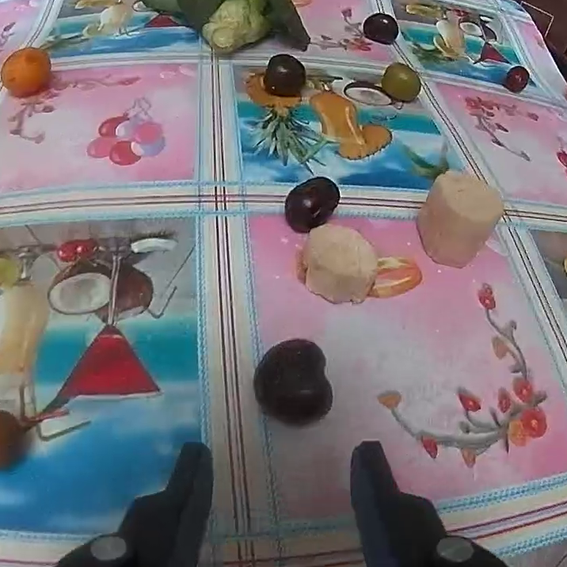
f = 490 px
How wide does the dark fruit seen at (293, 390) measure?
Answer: Around 2.2 centimetres
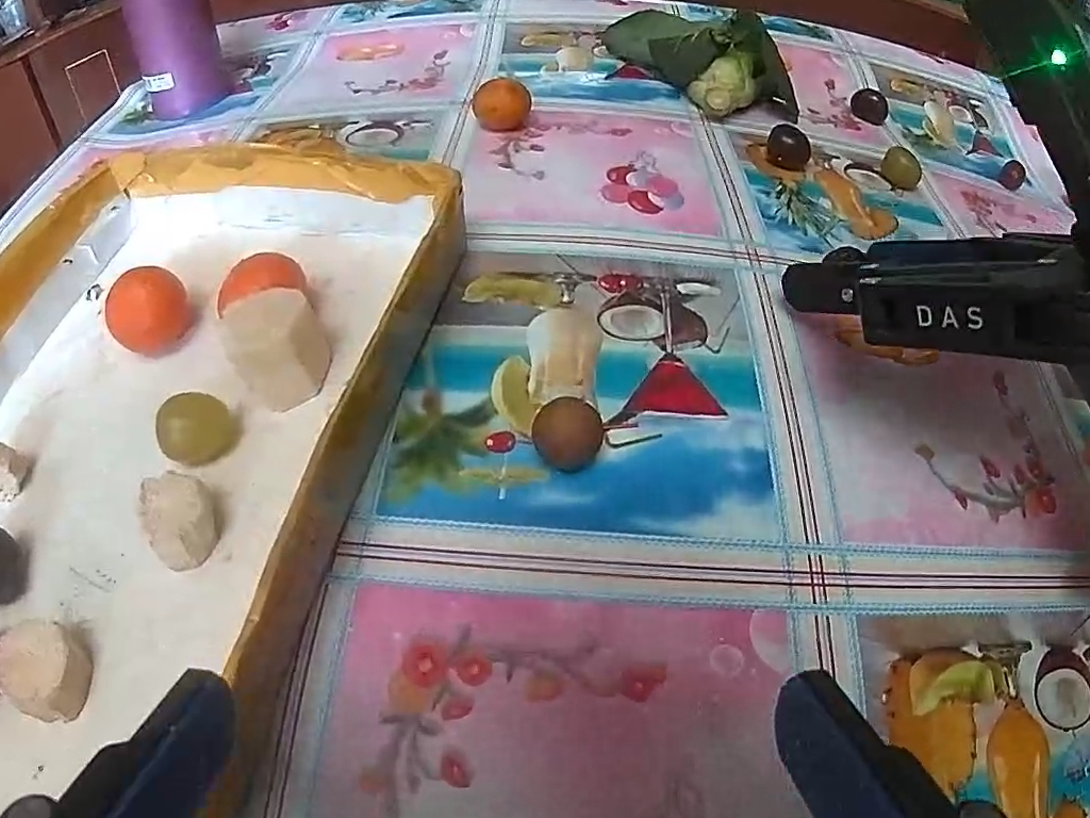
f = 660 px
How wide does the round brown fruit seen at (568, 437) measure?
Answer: Around 2.2 centimetres
